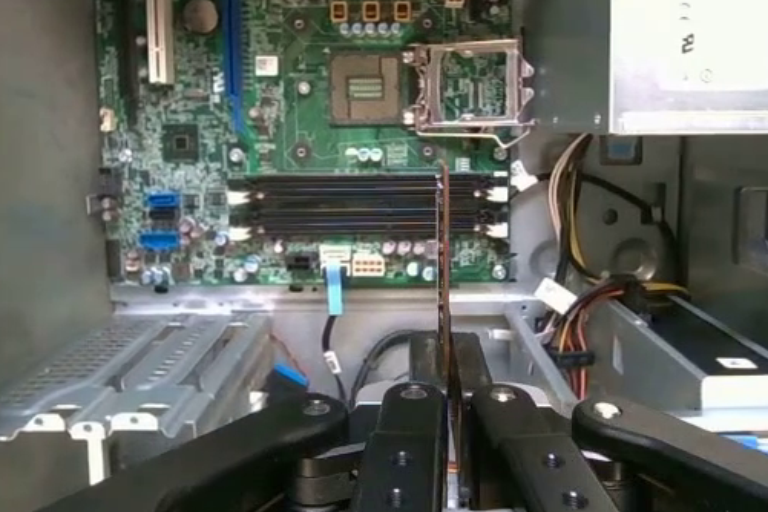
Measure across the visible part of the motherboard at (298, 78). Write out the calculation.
Physical size ≈ 24.6 cm
Endpoints: (99, 79), (519, 77)
Apparent size = √((519 − 99)² + (79 − 77)²) = 420 px
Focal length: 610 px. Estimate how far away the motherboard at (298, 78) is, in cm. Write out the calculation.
Distance = focal length × physical size ÷ apparent size = 610 × 24.6 ÷ 420 = 35.7 cm
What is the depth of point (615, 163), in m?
0.37
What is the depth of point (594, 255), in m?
0.38
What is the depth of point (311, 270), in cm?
36.8
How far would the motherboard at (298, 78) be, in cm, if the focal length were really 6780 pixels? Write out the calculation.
Distance = focal length × physical size ÷ apparent size = 6780 × 24.6 ÷ 420 = 397.1 cm
